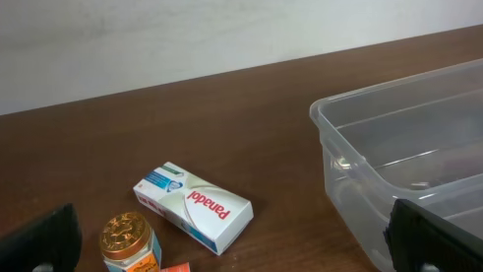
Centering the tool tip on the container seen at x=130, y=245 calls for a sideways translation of 3.1 inches left.
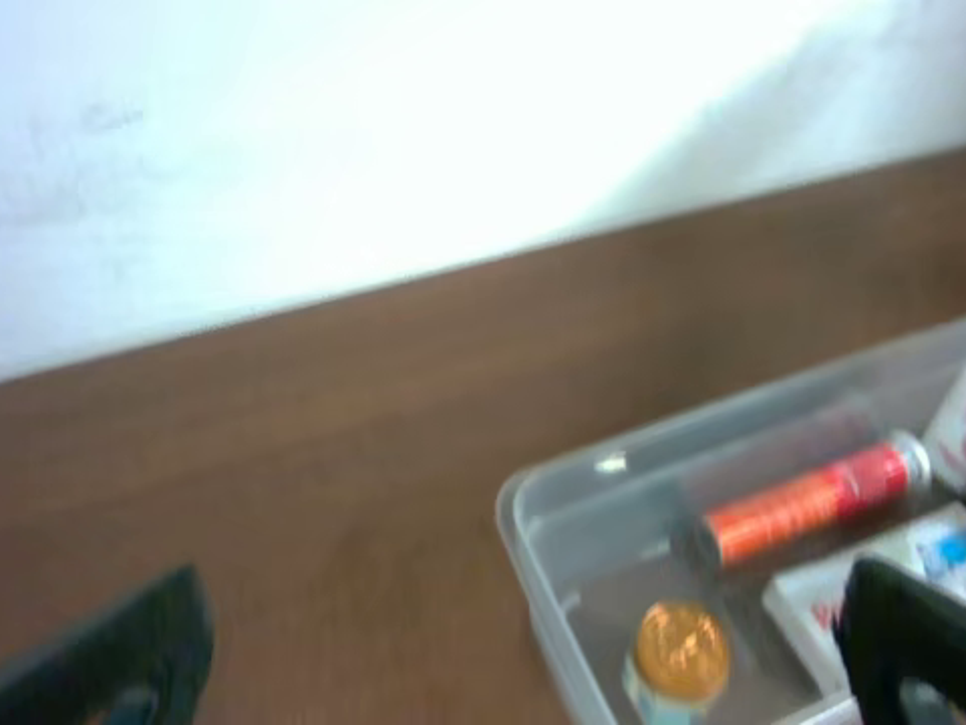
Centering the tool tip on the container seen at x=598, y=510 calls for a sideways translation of 1.3 inches right.
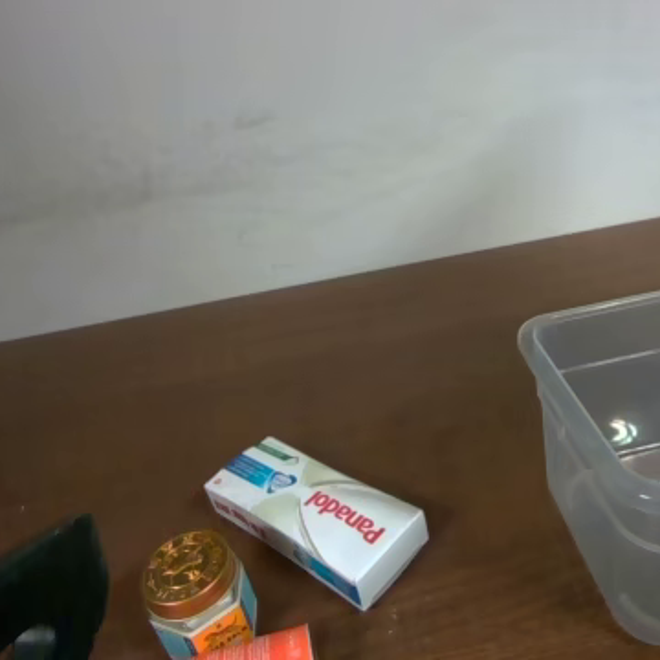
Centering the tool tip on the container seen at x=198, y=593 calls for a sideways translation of 3.1 inches left.
